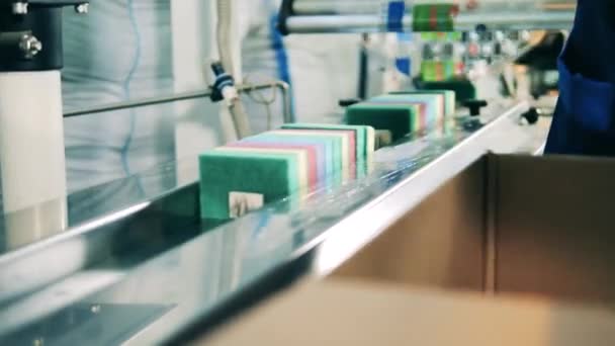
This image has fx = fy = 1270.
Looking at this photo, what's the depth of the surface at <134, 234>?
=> about 117 centimeters
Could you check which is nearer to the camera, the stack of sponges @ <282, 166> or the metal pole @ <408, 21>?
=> the stack of sponges
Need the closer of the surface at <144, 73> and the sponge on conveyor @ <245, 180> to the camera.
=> the sponge on conveyor @ <245, 180>
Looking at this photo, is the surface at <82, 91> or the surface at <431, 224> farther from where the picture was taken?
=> the surface at <82, 91>
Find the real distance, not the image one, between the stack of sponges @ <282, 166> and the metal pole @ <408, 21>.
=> about 93 centimeters
